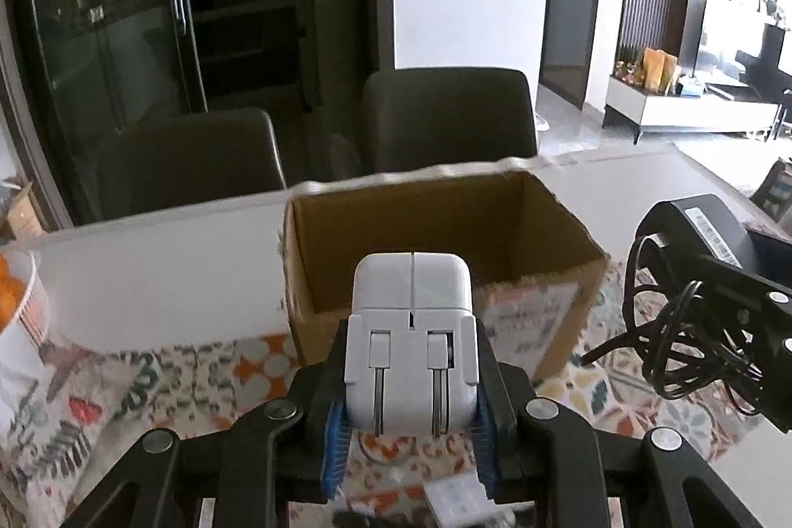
- would the white plug adapter at <412, 342> be more than 5.1 centimetres across
Reply YES or NO.
= NO
- Which is nearer to us in this shot, the open cardboard box at <404, 220> or the white plug adapter at <412, 342>?
= white plug adapter
- For the log: distance between the white plug adapter at <412, 342> and the open cardboard box at <404, 220>, in centimetres?
= 32.1
